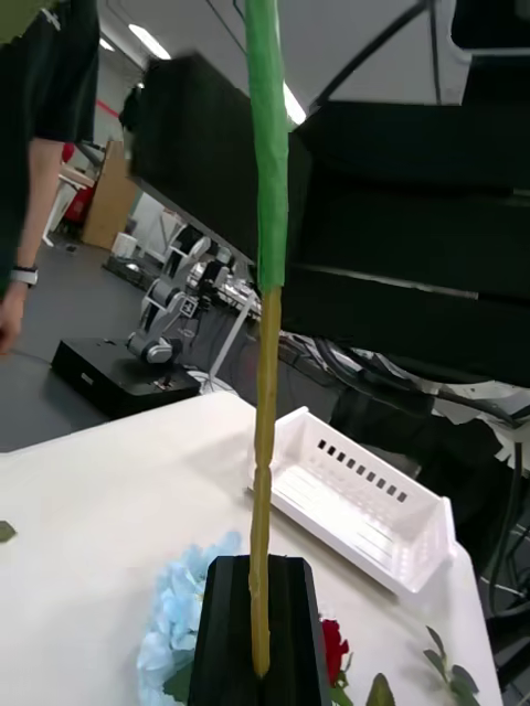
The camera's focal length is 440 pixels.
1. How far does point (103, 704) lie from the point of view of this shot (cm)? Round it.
36 centimeters.
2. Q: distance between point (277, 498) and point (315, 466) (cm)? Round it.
25 centimeters.
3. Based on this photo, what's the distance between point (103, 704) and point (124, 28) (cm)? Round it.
646 centimeters.
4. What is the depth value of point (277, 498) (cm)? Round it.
73 centimeters.
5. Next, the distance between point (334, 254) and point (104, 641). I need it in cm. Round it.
45 centimeters.
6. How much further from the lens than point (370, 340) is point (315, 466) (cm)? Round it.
85 centimeters.
